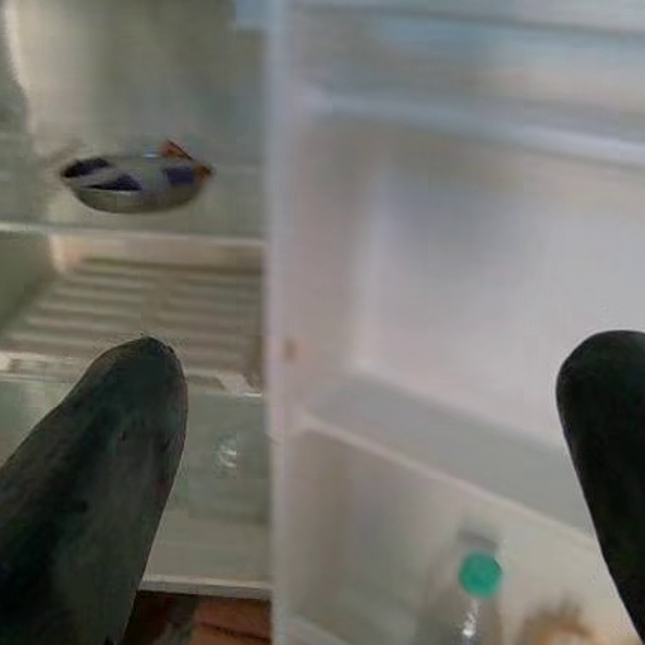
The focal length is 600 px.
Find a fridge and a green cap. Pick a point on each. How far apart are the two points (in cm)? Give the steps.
Fridge: at (460, 187), depth: about 33.0 cm
Green cap: at (479, 572), depth: about 42.6 cm
Difference in the image plane: about 24.9 cm
Depth difference = 42.6 - 33.0 = 9.6 cm
Straight-line distance = sqrt(difference in the image plane^2 + depth difference^2) = sqrt(24.9^2 + 9.6^2) = 26.7 cm
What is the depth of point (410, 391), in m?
0.406
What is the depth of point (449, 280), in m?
0.363
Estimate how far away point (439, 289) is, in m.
0.370
